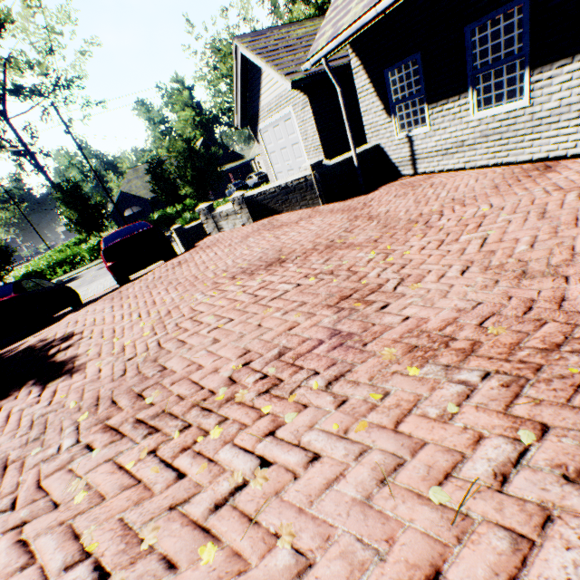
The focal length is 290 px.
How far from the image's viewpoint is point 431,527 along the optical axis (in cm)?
138

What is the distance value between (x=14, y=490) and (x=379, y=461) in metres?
2.93

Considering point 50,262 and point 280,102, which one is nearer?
point 280,102

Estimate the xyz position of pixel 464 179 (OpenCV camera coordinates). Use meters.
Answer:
(3.67, -2.32, 6.10)

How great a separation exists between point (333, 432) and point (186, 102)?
81.5 m

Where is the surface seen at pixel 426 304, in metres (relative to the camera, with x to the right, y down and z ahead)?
(1.35, 0.14, 2.87)

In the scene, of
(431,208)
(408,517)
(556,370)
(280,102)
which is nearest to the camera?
(408,517)

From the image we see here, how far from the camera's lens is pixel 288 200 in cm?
807

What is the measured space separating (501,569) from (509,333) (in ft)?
5.15

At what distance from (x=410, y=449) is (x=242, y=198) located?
7.64 m

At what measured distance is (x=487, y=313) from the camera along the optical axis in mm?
2516

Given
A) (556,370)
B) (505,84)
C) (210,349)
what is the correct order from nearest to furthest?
(556,370)
(210,349)
(505,84)

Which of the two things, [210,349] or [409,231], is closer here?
[210,349]

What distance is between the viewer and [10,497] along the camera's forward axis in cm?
233

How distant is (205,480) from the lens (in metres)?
1.93

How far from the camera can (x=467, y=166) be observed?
662 centimetres

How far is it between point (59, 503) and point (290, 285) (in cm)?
307

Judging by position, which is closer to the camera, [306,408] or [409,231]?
[306,408]

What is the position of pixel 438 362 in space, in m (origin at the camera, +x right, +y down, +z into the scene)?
(1.13, 0.55, 2.22)

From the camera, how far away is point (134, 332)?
4.45m

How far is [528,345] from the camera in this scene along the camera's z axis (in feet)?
6.91

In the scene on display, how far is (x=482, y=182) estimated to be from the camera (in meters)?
5.59

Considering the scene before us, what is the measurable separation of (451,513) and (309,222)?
19.5ft
